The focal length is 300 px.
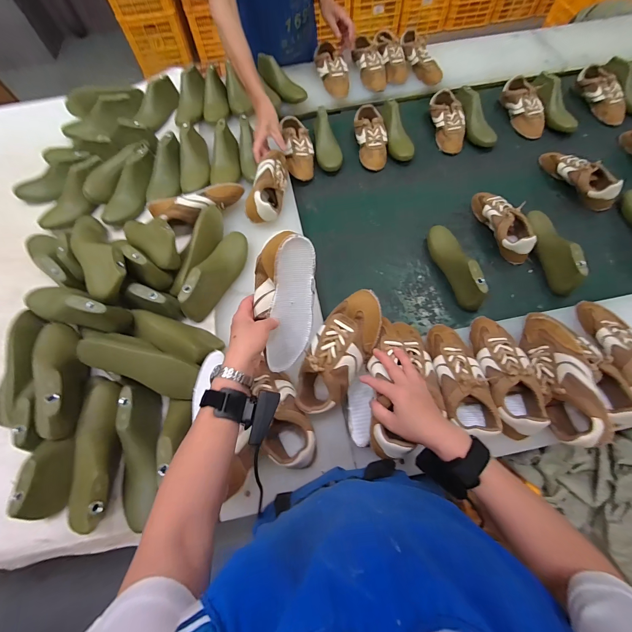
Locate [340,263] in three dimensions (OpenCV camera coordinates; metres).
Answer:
(0.063, -0.132, 0.760)

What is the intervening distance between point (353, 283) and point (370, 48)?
85.9 centimetres

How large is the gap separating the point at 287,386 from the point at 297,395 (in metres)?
0.035

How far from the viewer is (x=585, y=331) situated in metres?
0.605

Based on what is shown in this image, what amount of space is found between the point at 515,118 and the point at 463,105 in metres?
0.175

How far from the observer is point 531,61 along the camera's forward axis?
109.0 centimetres

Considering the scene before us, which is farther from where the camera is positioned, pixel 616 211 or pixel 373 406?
pixel 616 211

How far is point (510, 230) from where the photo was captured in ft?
2.398

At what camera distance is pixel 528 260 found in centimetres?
73.7

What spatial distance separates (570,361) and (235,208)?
773 mm

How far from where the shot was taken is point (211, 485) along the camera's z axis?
0.330 meters

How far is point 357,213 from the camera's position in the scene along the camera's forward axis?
0.834m

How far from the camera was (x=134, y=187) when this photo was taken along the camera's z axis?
0.789 m

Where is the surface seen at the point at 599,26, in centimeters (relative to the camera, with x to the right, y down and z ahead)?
(98.4, -100.4, 104.9)

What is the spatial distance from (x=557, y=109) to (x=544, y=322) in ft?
2.692

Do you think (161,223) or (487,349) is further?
(161,223)

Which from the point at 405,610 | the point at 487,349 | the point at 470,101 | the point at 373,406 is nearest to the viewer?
the point at 405,610

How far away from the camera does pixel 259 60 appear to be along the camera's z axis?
988 millimetres

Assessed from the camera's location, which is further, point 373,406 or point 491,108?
point 491,108

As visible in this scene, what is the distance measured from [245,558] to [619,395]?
2.172 feet

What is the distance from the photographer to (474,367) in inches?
21.69

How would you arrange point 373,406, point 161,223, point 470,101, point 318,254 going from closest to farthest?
point 373,406 < point 161,223 < point 318,254 < point 470,101

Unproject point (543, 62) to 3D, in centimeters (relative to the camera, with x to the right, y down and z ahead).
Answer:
(80.0, -89.4, 106.5)
